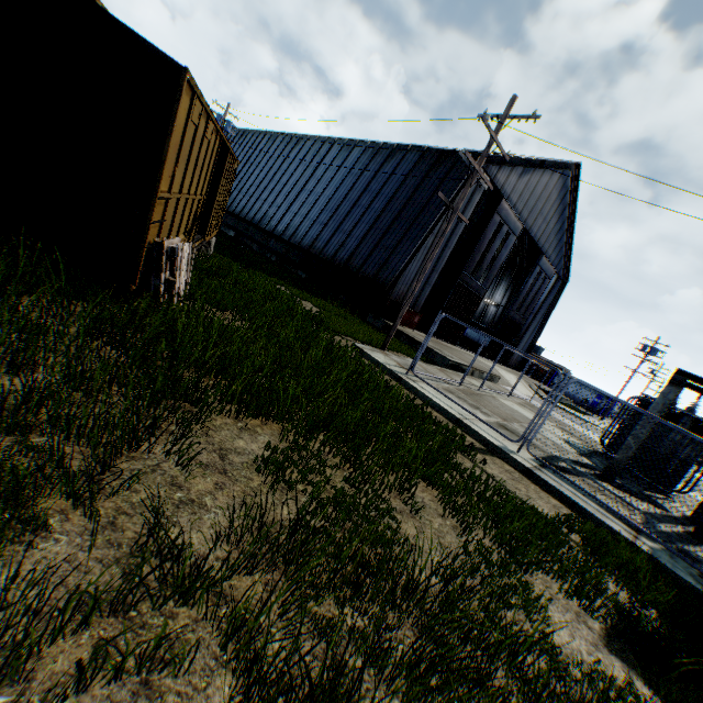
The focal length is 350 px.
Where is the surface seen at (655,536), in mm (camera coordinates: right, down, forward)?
(6315, 3848, 7309)

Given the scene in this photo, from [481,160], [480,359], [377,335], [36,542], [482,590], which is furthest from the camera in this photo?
[480,359]

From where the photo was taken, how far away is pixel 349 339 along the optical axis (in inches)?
510

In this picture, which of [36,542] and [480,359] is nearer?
[36,542]

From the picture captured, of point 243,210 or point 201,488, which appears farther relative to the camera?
point 243,210

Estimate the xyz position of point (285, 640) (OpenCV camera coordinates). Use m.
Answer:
(-0.41, 1.80, 2.19)

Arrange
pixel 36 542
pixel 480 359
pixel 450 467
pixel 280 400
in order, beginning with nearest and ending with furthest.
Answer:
pixel 36 542 < pixel 280 400 < pixel 450 467 < pixel 480 359

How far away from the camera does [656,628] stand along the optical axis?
3.57 meters

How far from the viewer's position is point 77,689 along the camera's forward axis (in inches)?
62.3

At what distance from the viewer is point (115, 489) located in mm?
2617

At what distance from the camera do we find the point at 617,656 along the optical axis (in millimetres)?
3525

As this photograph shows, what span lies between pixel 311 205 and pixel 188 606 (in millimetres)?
28961

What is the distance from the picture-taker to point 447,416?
9.09m

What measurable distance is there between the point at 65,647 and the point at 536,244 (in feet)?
113

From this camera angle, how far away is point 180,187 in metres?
6.61

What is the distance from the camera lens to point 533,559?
14.8 feet

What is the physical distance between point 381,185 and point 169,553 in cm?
2538

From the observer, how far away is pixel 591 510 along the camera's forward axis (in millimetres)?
6945

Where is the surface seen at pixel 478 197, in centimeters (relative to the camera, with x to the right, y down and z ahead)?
(804, -978, 2228)

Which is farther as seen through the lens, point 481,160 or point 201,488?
point 481,160

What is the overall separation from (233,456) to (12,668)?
2113mm

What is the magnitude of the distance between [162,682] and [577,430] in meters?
21.5

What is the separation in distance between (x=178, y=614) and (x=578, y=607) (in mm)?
4289
